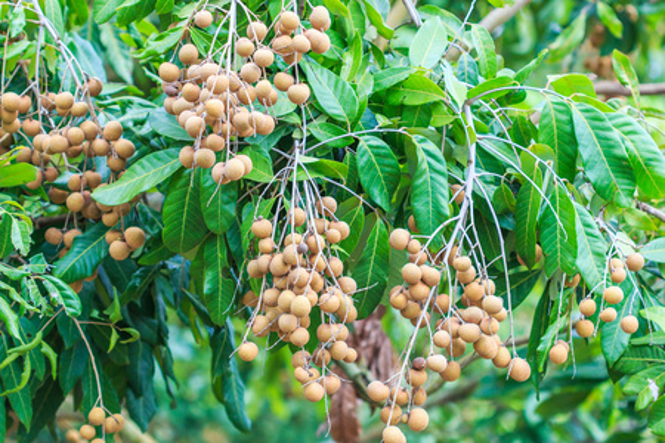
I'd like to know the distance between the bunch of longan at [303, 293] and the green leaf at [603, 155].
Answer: 39.5 centimetres.
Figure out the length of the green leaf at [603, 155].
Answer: 13.3 centimetres.
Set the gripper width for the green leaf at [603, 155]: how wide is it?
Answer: 5.1 centimetres.
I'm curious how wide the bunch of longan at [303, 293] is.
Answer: 12.6 centimetres.
